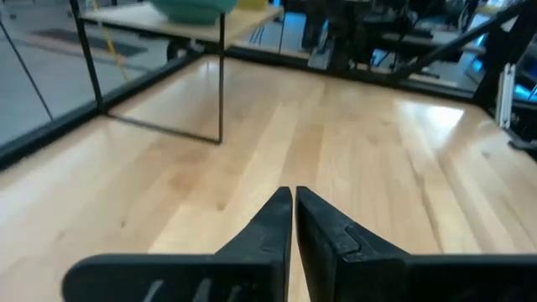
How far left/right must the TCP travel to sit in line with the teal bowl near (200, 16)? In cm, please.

10.2 left

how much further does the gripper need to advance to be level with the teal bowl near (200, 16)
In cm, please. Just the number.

29.1

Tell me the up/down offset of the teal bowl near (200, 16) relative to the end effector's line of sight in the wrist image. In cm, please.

10.3 up

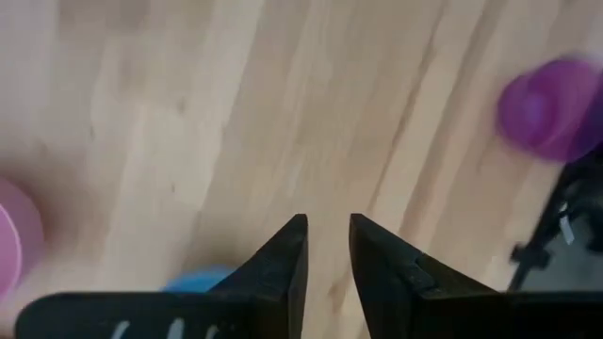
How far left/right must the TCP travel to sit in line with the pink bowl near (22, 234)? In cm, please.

26.5 left

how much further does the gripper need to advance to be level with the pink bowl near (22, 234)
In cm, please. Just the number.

13.9

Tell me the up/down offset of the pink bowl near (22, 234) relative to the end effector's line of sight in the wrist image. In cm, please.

9.1 down

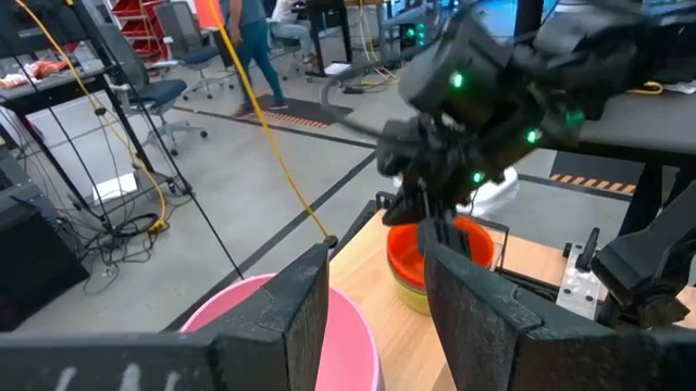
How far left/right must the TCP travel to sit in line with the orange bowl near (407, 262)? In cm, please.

5.2 right

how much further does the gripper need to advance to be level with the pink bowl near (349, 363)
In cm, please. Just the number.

11.9

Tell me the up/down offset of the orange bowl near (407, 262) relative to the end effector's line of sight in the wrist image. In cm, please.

14.6 down

